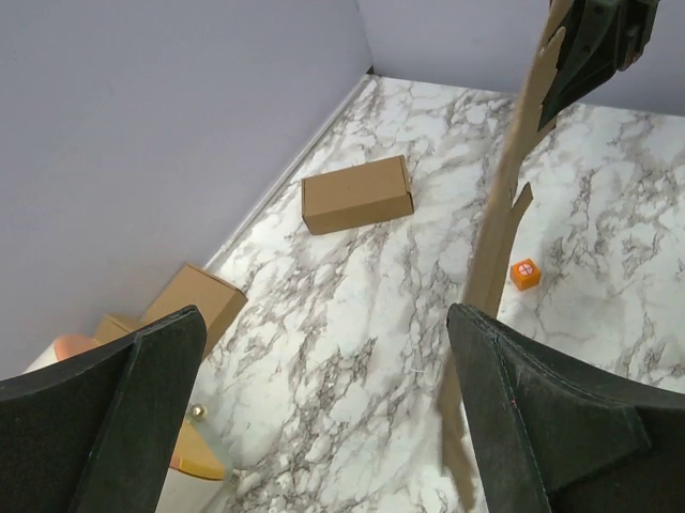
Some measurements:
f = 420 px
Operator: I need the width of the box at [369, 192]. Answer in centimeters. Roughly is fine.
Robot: 10 cm.
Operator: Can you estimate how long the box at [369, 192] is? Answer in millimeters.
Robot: 183 mm.
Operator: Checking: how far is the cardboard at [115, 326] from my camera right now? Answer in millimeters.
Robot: 602 mm.
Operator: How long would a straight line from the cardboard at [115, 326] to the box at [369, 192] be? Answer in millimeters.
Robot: 435 mm.
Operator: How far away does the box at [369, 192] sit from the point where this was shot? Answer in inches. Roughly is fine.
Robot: 27 in.
